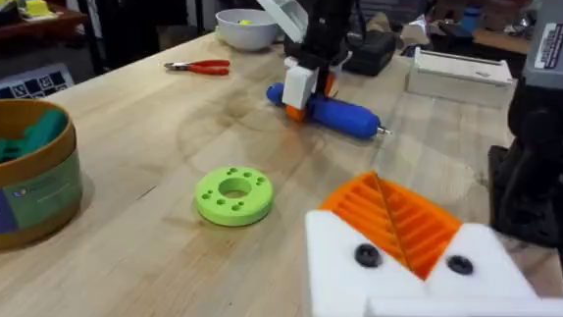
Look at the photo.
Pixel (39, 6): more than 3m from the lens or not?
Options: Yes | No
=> No
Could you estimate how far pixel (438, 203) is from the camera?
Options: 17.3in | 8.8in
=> 17.3in
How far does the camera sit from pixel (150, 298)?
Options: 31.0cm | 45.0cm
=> 31.0cm
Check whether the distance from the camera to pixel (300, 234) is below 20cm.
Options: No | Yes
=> No
